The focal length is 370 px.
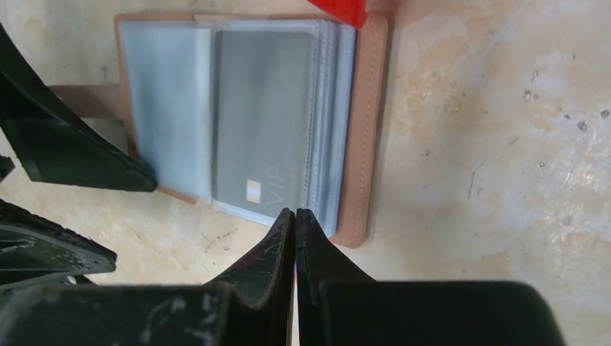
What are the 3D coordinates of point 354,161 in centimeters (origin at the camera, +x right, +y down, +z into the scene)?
(2.3, -0.5, 17.1)

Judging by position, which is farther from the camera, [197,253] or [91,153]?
[197,253]

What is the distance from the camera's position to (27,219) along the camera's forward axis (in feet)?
0.53

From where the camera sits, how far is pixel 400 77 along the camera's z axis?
15.5 centimetres

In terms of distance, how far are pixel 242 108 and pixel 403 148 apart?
0.266 feet

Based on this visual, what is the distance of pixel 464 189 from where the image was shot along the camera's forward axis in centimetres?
15.3

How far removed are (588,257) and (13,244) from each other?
23.9 centimetres

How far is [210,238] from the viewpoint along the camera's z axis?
22.5cm

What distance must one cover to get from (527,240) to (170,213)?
195 millimetres

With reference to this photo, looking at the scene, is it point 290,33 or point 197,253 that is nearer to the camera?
point 290,33

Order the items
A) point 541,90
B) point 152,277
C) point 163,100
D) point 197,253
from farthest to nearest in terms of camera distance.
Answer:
point 152,277
point 197,253
point 163,100
point 541,90

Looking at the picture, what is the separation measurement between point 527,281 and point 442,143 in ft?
0.21

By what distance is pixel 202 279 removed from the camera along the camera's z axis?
0.774 feet

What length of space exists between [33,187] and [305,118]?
0.862 feet

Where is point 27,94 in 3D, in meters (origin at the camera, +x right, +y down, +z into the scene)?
(-0.145, -0.041, 0.191)

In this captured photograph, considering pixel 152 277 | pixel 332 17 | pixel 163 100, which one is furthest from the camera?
pixel 152 277

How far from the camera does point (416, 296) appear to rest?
34 mm

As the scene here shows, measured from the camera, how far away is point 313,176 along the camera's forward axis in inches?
6.90

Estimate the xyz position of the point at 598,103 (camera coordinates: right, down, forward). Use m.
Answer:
(0.102, -0.024, 0.127)

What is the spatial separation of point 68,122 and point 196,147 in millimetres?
71

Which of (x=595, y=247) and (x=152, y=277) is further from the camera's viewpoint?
(x=152, y=277)

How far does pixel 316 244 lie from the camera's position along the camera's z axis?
0.338ft

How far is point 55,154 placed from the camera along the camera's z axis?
21.3 cm
